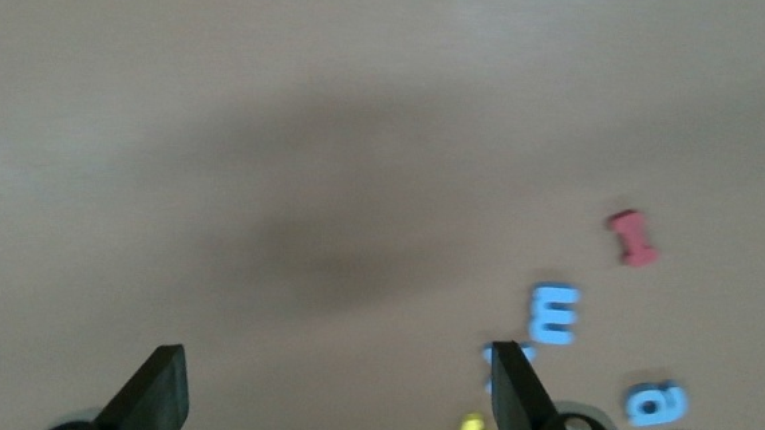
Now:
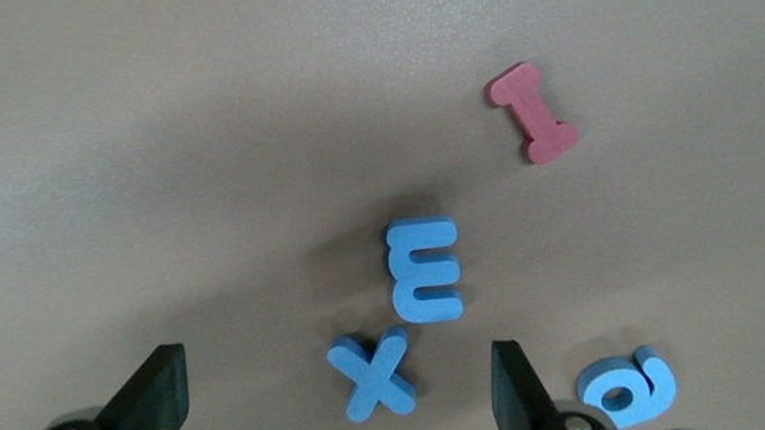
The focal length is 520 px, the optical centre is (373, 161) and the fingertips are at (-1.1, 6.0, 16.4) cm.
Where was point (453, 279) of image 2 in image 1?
[567, 321]
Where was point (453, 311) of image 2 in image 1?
[563, 340]
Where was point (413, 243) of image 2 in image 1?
[547, 298]
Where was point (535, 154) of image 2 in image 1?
[629, 261]
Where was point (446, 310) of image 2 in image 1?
[558, 338]
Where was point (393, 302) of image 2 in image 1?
[528, 328]
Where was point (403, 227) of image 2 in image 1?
[544, 288]
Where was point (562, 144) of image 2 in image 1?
[647, 258]
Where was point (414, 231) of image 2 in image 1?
[549, 291]
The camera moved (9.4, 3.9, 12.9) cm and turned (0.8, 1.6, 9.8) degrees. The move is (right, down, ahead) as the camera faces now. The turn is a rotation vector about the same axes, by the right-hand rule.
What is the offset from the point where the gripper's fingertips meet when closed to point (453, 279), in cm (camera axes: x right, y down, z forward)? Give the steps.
Match in image 1: (567, 321)
Lens distortion: small
With the camera's turn undone = (567, 321) rotated by (-0.8, -1.6, -9.8) degrees = (576, 293)
Parallax in x = 576 - 453 = 123 px
Pixels from centre = 576 - 373 = 203 px
Depth = (focal length × move right - pixels from centre × move ahead) / parallax = (520 × 9.4 - 203 × 12.9) / 123 = (4888 - 2618.7) / 123 = 2269.3 / 123 = 18.4 cm
Right of the camera = (x - centre x) × depth / focal length = (453 - 373) × 18.4 / 520 = 2.8 cm
Down from the camera = (y - centre y) × depth / focal length = (279 - 161) × 18.4 / 520 = 4.2 cm
Offset = (right, down, depth) - fingertips = (2.8, 4.2, 18.4) - (-1.1, 6.0, 16.4) = (3.9, -1.8, 2.0) cm
If I closed now, would that point be between the fingertips? no
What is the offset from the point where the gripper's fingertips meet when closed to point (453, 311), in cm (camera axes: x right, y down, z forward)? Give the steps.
Match in image 1: (563, 340)
Lens distortion: small
With the camera's turn undone = (563, 340) rotated by (-0.8, -1.6, -9.8) degrees = (576, 313)
Parallax in x = 576 - 453 = 123 px
Pixels from centre = 576 - 373 = 203 px
Depth = (focal length × move right - pixels from centre × move ahead) / parallax = (520 × 9.4 - 203 × 12.9) / 123 = (4888 - 2618.7) / 123 = 2269.3 / 123 = 18.4 cm
Right of the camera = (x - centre x) × depth / focal length = (453 - 373) × 18.4 / 520 = 2.8 cm
Down from the camera = (y - centre y) × depth / focal length = (311 - 161) × 18.4 / 520 = 5.3 cm
Offset = (right, down, depth) - fingertips = (2.8, 5.3, 18.4) - (-1.1, 6.0, 16.4) = (3.9, -0.7, 2.0) cm
If I closed now, would that point be between the fingertips? no
